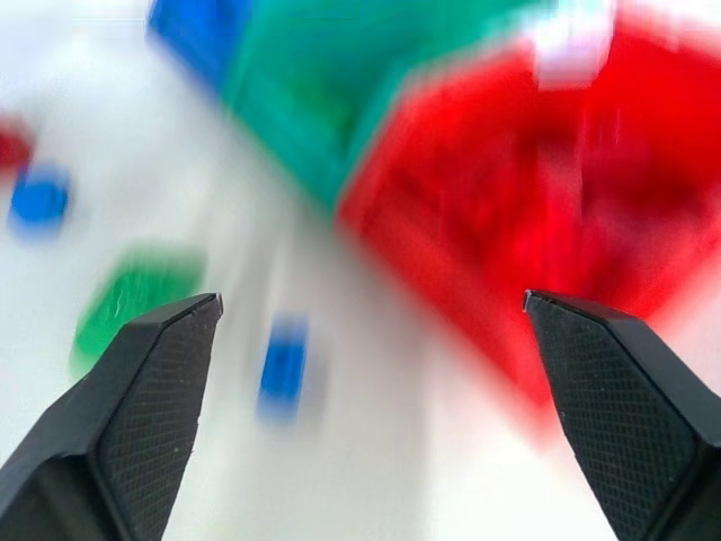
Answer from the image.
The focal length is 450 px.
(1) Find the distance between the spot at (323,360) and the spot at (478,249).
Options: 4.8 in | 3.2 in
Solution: 3.2 in
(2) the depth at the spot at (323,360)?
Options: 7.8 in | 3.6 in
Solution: 7.8 in
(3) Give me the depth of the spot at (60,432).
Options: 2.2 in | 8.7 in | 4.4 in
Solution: 2.2 in
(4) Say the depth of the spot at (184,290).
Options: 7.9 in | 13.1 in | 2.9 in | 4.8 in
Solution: 7.9 in
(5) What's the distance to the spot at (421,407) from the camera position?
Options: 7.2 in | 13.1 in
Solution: 7.2 in
